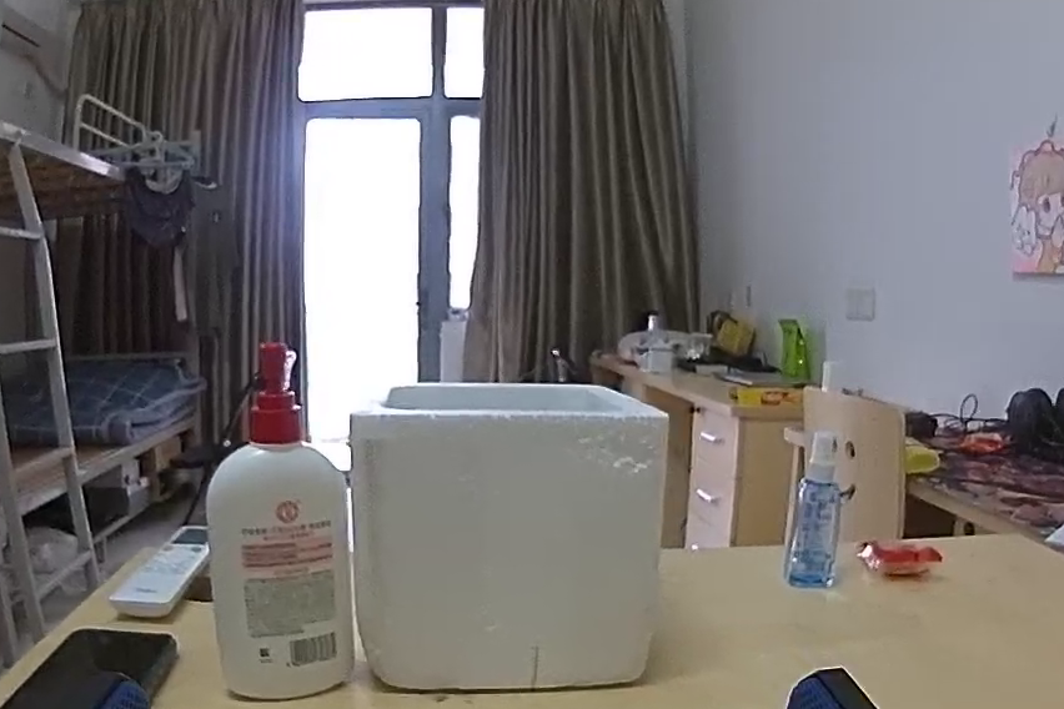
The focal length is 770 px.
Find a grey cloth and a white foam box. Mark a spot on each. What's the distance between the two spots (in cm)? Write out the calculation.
Grey cloth: at (588, 200), depth ≈ 368.5 cm
White foam box: at (506, 509), depth ≈ 41.0 cm
Gap in the image plane ≈ 143.2 cm
Depth gap = 368.5 - 41.0 = 327.5 cm
Total distance = √(gap in the image plane² + depth gap²) = √(143.2² + 327.5²) = 357.4 cm
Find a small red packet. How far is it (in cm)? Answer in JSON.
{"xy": [894, 561], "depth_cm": 59.5}
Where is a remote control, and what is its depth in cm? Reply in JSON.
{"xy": [151, 588], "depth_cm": 52.4}
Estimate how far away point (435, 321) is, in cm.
397.3
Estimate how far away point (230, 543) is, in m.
0.393
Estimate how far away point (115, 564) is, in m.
2.678
